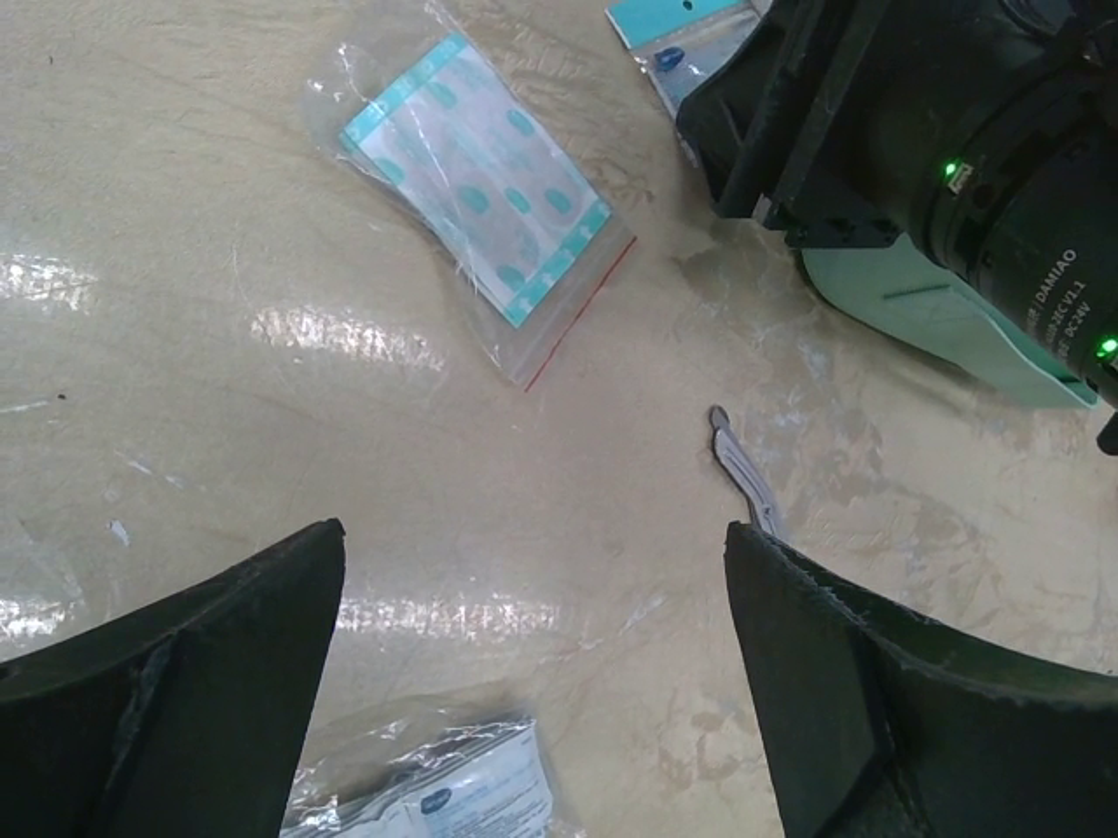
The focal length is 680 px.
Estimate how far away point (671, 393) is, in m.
0.295
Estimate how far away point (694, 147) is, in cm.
27.4
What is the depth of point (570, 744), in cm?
27.0
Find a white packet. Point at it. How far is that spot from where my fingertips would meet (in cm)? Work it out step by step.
Where the fingertips would meet: at (532, 537), depth ~ 14.8 cm
White packet: at (406, 100), depth ~ 22.7 cm
Forward = object depth - fingertip depth = 22.7 - 14.8 = 7.9 cm
Right of the fingertips ~ -4.7 cm
Down from the fingertips ~ -13.3 cm
Distance = sqrt(forward**2 + right**2 + down**2) = sqrt(7.9**2 + (-4.7)**2 + (-13.3)**2) = 16.2 cm
